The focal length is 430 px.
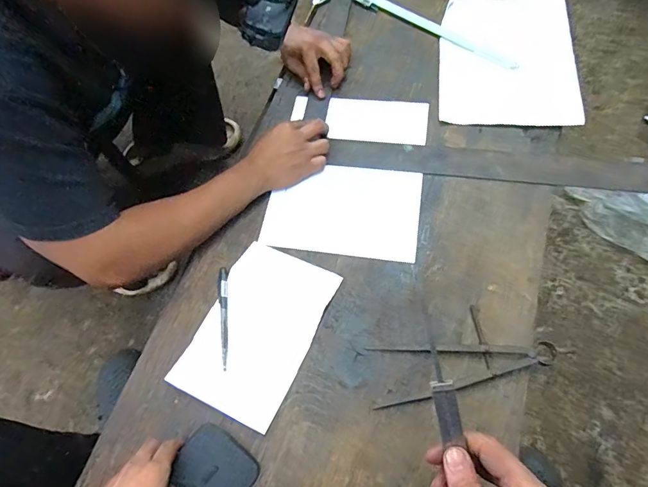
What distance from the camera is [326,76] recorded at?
0.721 meters

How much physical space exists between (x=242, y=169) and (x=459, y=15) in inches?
20.03

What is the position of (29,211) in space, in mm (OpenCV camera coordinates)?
(-510, -56, 750)

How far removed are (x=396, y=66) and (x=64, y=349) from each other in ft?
2.714

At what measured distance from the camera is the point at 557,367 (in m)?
0.783

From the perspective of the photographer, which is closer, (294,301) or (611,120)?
(294,301)

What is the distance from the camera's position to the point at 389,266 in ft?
1.894

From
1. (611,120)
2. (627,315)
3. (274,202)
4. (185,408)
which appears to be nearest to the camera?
(185,408)

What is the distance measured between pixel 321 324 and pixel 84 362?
56.1 centimetres

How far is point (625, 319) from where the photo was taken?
811mm

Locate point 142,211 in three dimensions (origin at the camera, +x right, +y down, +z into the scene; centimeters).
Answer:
(-22.2, -3.9, 52.9)

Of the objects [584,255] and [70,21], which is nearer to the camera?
[70,21]

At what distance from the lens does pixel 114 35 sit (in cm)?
65.9

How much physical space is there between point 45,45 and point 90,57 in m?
0.073

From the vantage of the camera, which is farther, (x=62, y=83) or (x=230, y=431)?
(x=62, y=83)

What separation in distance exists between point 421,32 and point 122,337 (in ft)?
2.677

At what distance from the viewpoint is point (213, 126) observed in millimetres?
934

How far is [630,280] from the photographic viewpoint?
2.771 feet

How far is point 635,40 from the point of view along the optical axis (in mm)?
1193

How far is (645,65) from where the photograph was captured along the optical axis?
3.755 feet

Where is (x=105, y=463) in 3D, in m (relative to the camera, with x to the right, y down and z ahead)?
(-0.248, 0.249, 0.491)

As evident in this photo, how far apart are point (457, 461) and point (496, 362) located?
231 mm

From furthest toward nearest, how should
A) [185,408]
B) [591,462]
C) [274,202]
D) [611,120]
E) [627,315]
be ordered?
[611,120] > [627,315] > [591,462] > [274,202] > [185,408]
